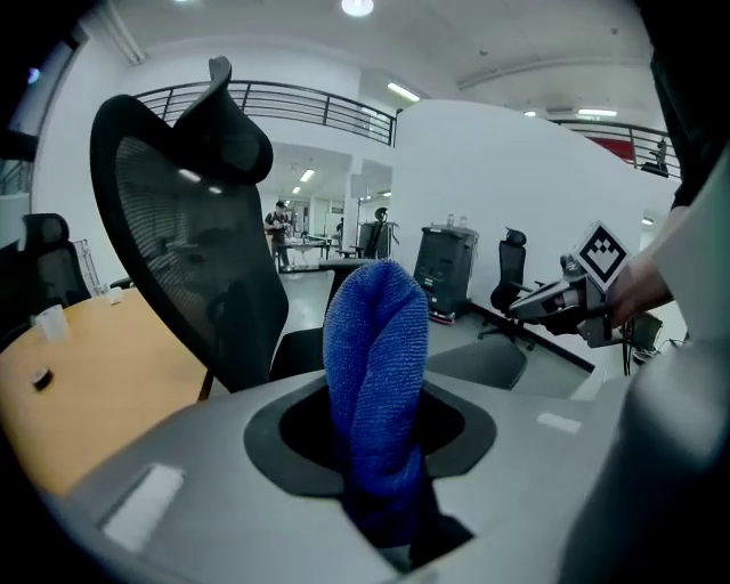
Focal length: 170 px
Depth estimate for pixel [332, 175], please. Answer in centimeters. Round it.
439 centimeters.

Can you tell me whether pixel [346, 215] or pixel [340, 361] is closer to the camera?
Pixel [340, 361] is nearer the lens.

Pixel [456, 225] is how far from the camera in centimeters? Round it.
Its depth is about 197 centimeters.

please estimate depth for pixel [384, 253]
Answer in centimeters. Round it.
303 centimeters from the camera.

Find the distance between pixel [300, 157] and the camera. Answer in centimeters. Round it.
301 centimeters, roughly.

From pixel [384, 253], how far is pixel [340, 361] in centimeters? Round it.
Estimated: 304 centimeters.

